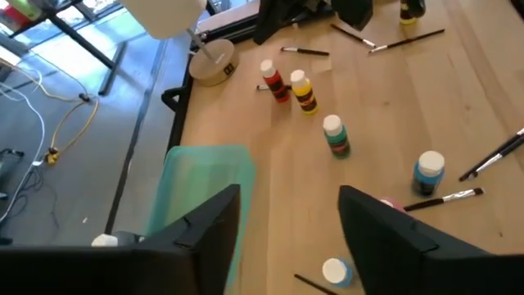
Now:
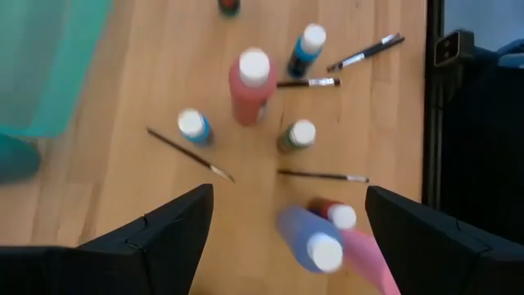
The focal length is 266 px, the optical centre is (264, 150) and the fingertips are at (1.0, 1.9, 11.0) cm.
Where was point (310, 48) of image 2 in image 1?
[431, 172]
